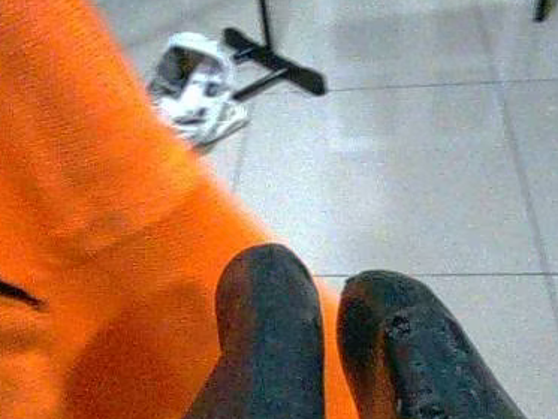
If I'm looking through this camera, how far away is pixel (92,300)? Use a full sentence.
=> In camera coordinates, pixel (92,300) has a depth of 4.8 inches.
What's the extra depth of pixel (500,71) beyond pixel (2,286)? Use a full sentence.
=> The depth of pixel (500,71) minus the depth of pixel (2,286) comes out to 43.7 inches.
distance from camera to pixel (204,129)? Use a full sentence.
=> Seen from the camera, pixel (204,129) lies at a depth of 45.8 inches.
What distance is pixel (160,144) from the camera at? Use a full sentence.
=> The depth of pixel (160,144) is 4.7 inches.
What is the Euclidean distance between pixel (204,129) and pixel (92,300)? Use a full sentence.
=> The estimated distance from pixel (92,300) to pixel (204,129) is 41.8 inches.
